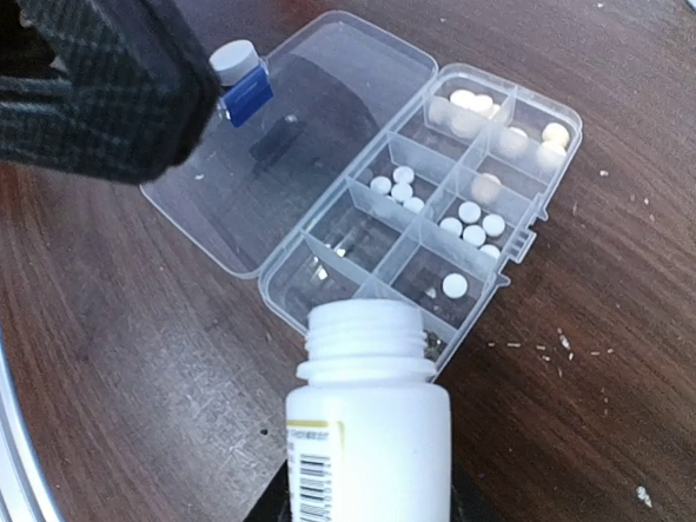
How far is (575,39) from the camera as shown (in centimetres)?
17.7

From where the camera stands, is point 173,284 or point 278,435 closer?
point 278,435

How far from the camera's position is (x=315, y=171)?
0.549 feet

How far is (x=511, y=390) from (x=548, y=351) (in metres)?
0.018

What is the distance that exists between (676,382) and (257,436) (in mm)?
148

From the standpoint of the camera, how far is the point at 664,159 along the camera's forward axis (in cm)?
13.6

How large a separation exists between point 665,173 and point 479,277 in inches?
4.08

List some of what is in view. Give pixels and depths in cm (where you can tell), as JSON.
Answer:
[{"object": "uncapped white bottle", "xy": [365, 429], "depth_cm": 6.2}, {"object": "clear pill box", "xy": [342, 229]}, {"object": "open lid", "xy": [336, 87], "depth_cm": 18.8}]

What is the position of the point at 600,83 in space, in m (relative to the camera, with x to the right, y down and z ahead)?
(0.127, -0.091, 0.160)

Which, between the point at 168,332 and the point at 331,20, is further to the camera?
the point at 331,20

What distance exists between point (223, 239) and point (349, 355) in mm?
109

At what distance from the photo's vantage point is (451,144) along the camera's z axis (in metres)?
0.159

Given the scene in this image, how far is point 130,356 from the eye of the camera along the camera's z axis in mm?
148

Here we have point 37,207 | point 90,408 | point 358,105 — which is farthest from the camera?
point 37,207

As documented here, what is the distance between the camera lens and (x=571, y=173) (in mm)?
143

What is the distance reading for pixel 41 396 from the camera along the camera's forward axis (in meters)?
0.149

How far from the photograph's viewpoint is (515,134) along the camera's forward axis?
0.483ft

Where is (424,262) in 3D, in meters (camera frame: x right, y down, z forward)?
(0.027, 0.000, 0.139)
